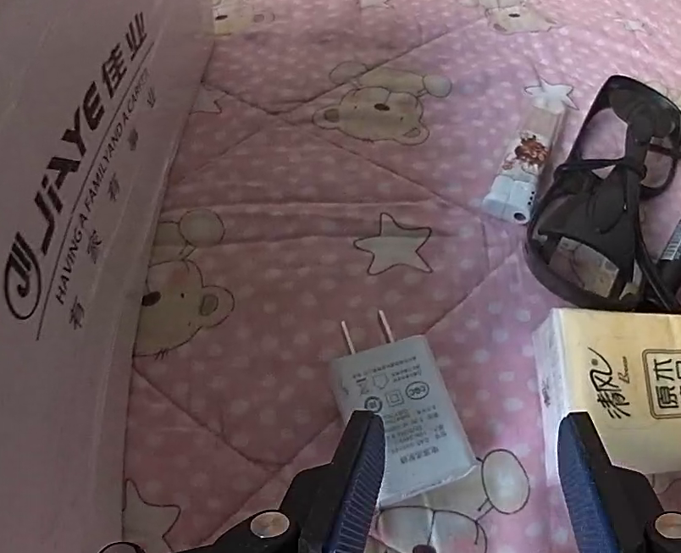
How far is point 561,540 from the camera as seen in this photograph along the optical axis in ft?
0.439

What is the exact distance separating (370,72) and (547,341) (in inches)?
6.44

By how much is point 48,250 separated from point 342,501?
0.285 ft

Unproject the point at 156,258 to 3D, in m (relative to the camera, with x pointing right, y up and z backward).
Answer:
(-0.071, 0.007, -0.192)

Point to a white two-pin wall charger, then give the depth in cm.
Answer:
(401, 406), 14.1 cm

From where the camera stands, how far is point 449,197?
0.205 m

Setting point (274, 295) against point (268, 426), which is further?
point (274, 295)

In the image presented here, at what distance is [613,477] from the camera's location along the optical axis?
8.1 centimetres

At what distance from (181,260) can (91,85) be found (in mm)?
80

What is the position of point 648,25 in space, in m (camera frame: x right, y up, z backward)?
(0.208, 0.185, -0.295)

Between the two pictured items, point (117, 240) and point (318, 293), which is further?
point (318, 293)

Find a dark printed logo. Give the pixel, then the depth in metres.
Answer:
(23, 277), 0.100 metres

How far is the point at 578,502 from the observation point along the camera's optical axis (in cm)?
8.9

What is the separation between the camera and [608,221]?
165mm

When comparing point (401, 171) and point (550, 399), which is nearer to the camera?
point (550, 399)

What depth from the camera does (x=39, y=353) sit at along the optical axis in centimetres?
10.5

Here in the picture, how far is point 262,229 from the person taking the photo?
197 mm

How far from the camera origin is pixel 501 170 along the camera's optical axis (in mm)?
203
